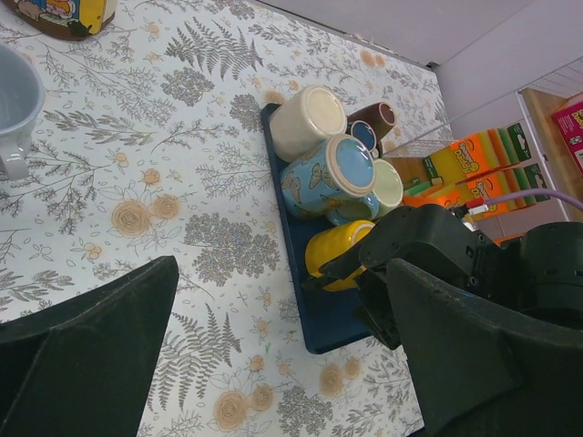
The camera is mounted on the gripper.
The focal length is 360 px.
**Question:** If you read the image row by row starting at the bottom edge, which of the yellow mug near (331,243) or the round white ceramic mug near (312,116) comes up first?
**Answer:** the yellow mug

**Question:** If the cream mug near (21,86) and the round white ceramic mug near (312,116) were lined up directly in front of the lens without changing how far each is from it, which would be at least partly hidden, the round white ceramic mug near (312,116) or the cream mug near (21,86)?
**Answer:** the round white ceramic mug

**Question:** Would the speckled mug near (332,175) survive a crop that discards everything to the right of the gripper?
**Answer:** no

**Question:** Seen from the camera, in which direction would pushing the speckled mug near (332,175) sideways never bring it nearer to the cream mug near (21,86): left or right?
**Answer:** right

**Question:** If this photo were flipped left-to-right, on which side would the cream mug near (21,86) appear, left or right?
**Answer:** right

